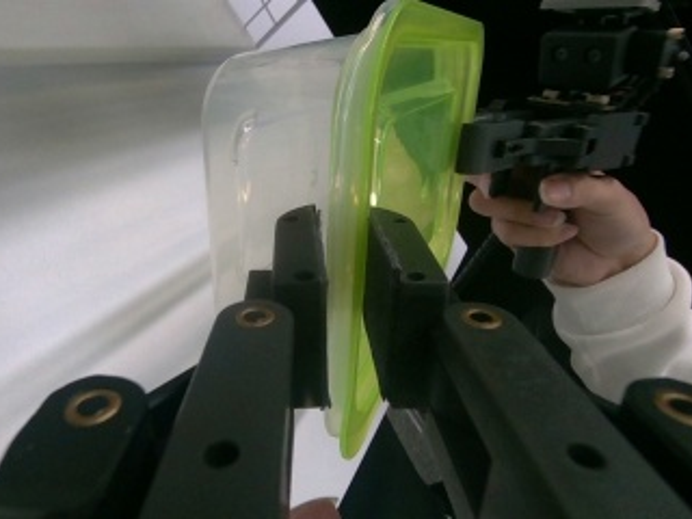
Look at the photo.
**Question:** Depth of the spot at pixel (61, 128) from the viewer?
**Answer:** Roughly 8.4 in

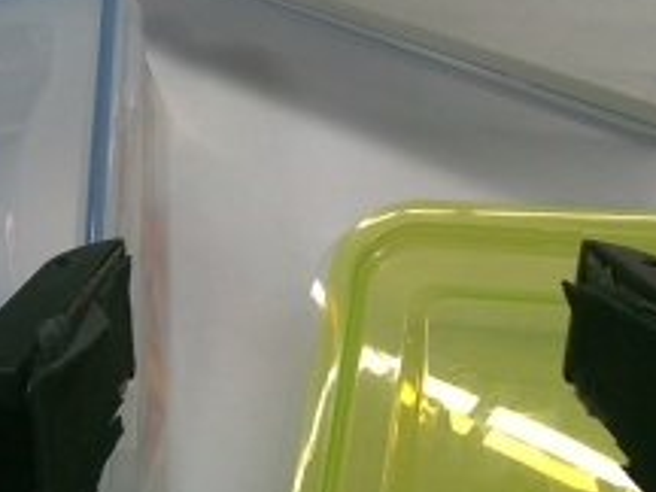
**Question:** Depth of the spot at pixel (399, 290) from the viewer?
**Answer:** Roughly 6.8 in

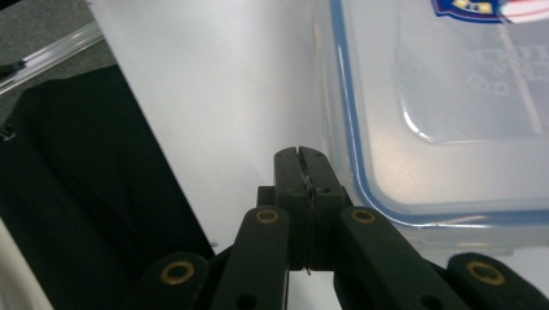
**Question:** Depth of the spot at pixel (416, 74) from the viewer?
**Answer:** Roughly 6.7 in

